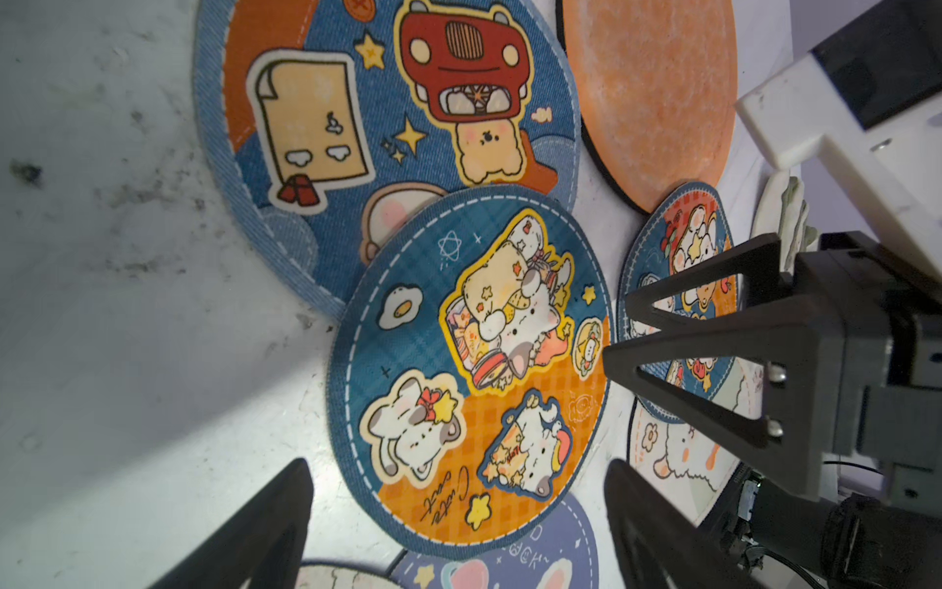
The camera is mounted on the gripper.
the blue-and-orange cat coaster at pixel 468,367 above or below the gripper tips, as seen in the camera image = above
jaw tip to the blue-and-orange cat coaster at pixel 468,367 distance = 2.9 inches
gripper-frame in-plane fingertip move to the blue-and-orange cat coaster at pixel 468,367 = right by 0.1 inches, down by 0.8 inches
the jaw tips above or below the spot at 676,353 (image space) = below
